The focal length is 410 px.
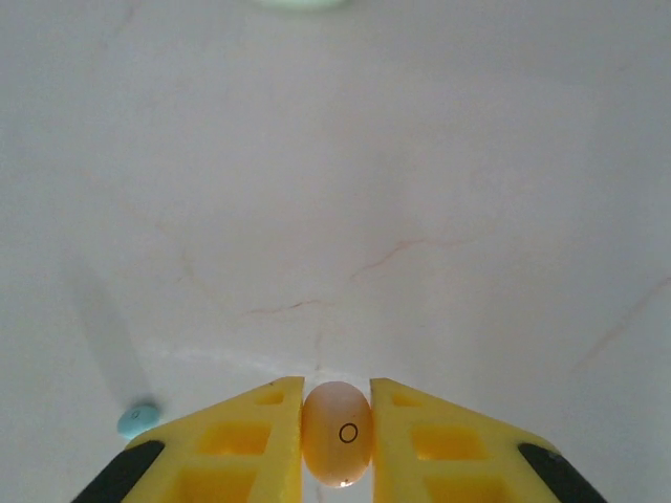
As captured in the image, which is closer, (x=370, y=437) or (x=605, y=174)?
(x=370, y=437)

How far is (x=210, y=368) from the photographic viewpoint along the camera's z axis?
0.21 metres

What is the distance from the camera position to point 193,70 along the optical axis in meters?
0.19

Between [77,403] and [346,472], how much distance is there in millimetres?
213

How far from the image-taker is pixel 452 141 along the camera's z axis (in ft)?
0.60

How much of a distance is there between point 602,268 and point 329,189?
13.1 centimetres

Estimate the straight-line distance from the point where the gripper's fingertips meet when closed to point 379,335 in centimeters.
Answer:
11.2

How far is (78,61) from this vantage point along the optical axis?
0.19 meters

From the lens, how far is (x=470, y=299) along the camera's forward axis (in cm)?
19.5

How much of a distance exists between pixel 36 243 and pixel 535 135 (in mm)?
250

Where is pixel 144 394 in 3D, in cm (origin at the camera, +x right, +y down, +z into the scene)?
(-10.3, 7.9, 22.2)

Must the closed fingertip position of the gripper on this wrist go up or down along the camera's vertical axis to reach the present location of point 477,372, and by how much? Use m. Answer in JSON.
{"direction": "down", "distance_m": 0.026}

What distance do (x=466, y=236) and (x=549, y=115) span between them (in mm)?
63

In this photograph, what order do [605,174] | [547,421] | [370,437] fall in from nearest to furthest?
[370,437] < [605,174] < [547,421]

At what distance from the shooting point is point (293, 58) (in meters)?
0.18

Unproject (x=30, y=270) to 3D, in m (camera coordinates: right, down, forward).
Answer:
(-0.160, 0.011, 0.215)

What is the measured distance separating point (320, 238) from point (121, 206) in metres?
0.10

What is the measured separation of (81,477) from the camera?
0.24m

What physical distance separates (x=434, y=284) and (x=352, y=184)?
0.06 metres

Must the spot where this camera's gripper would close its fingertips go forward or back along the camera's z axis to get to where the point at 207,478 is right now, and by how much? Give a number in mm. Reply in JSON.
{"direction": "back", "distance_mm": 36}

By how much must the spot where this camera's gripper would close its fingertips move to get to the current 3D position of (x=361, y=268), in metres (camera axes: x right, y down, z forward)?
(0.012, -0.025, 0.104)

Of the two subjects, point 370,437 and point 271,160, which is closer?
point 370,437

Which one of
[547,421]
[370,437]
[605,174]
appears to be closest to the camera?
[370,437]

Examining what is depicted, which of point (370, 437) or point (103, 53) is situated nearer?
point (370, 437)

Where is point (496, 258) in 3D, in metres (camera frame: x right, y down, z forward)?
(0.076, 0.004, 0.190)

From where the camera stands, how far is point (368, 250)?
0.20m

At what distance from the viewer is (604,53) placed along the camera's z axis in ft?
0.56
